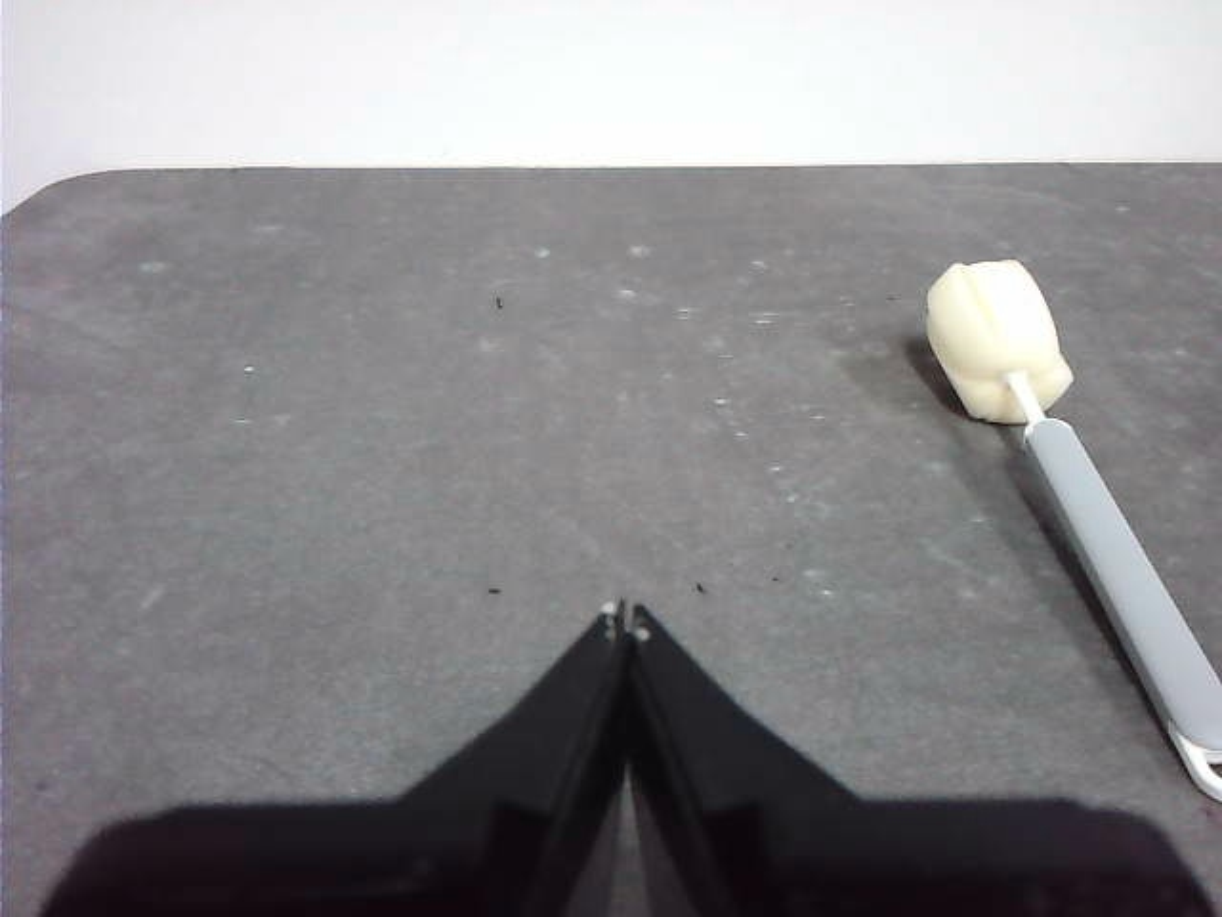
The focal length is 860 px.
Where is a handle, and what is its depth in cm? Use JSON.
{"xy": [1173, 667], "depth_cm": 26.7}
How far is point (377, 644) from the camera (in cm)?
28.0
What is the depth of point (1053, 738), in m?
0.256
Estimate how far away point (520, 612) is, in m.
0.295
